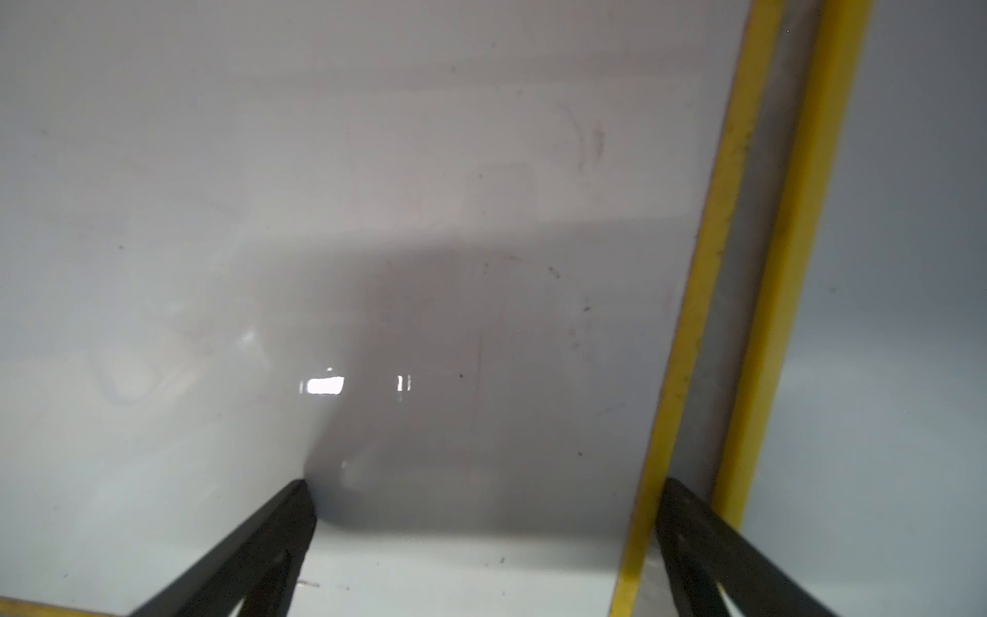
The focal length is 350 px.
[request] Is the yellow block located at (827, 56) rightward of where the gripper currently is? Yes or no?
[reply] Yes
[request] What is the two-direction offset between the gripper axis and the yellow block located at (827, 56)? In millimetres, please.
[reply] Right: 71 millimetres, up: 98 millimetres
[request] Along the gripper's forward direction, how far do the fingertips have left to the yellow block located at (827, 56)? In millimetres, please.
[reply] 23 millimetres
